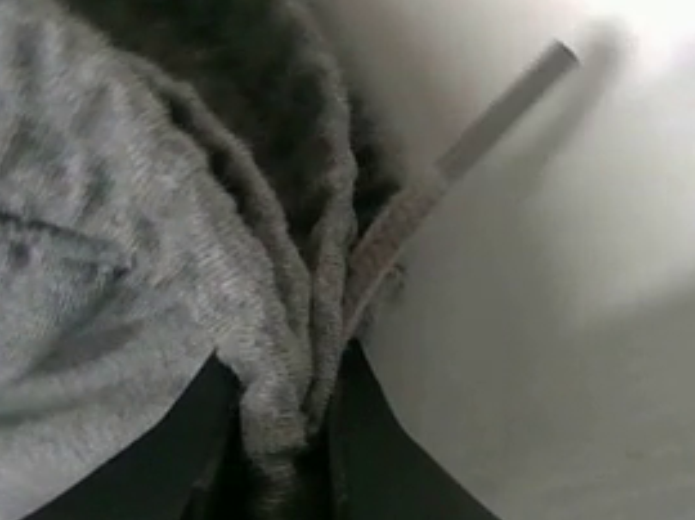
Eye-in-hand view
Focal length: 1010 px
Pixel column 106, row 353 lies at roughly 168 mm from the camera.
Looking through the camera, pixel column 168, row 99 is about 141 mm away.
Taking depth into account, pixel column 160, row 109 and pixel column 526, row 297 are 58 mm apart.
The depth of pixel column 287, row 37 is 141 mm.
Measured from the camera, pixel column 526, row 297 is 146 mm away.
